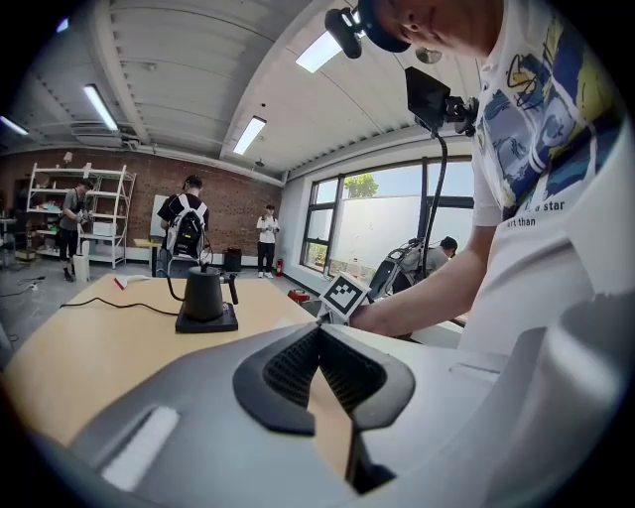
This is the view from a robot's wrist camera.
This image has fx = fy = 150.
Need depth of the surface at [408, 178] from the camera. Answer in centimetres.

Approx. 197.5 cm.

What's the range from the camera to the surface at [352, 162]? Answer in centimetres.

Approx. 238.7 cm.

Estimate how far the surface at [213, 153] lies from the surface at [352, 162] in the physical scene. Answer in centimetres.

Approx. 315.6 cm.

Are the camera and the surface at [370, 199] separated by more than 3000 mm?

No.

